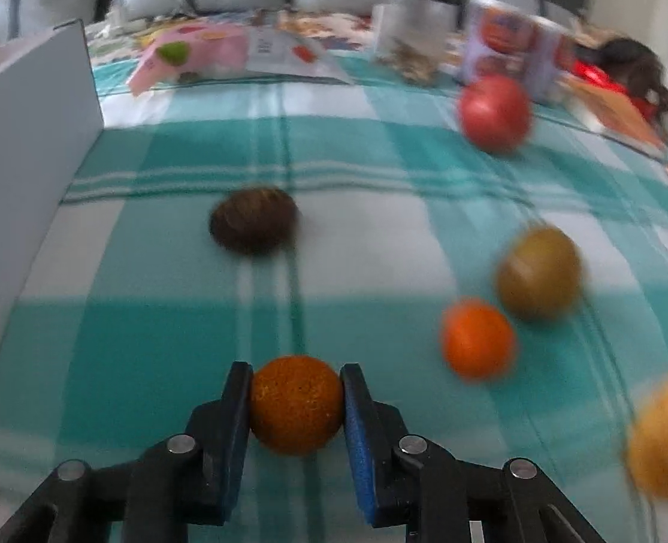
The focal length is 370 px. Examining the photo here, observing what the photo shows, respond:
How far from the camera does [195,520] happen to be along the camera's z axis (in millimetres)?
58

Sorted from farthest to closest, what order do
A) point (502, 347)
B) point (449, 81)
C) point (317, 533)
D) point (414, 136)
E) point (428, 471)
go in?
1. point (449, 81)
2. point (414, 136)
3. point (502, 347)
4. point (317, 533)
5. point (428, 471)

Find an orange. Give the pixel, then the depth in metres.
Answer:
[296,406], 0.095 metres

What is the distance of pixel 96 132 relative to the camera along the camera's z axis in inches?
9.19

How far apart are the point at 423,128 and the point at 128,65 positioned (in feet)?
1.145

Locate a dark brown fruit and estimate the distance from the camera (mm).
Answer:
(253, 219), 166 mm

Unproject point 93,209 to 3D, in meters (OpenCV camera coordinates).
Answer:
(-0.142, -0.038, 0.185)

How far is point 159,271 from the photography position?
163 mm

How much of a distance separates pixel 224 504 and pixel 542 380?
15.0cm

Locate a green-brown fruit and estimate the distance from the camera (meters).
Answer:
[538, 272], 0.146 meters

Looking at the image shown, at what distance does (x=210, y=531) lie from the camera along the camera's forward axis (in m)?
0.096

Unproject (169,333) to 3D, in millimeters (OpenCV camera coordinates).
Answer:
(-69, 26, 143)

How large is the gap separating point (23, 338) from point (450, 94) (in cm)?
42.4

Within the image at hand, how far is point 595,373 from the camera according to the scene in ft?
0.508

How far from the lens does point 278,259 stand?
6.95 inches

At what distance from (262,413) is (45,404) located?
10.0 centimetres

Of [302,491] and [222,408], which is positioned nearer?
[222,408]

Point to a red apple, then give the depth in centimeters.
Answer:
(496, 114), 24.4 centimeters

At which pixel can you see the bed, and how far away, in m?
[153, 338], 0.140 m

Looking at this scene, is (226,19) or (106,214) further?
(226,19)

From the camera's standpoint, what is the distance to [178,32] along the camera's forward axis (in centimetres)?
29.7

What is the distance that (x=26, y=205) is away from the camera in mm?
146
